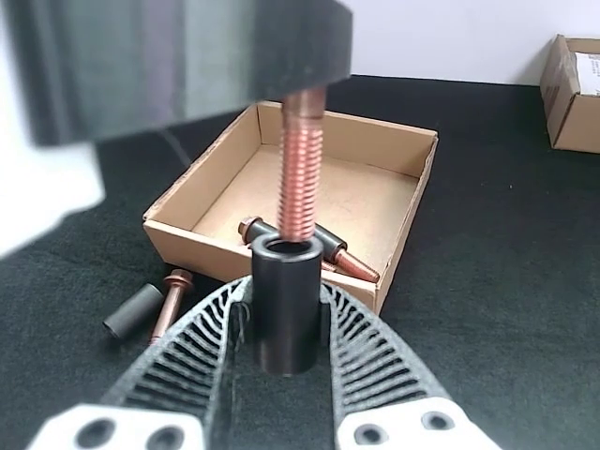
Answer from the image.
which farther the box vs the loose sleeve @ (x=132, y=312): The box.
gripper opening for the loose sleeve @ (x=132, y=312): 1.7cm.
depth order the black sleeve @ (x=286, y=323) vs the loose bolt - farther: The loose bolt.
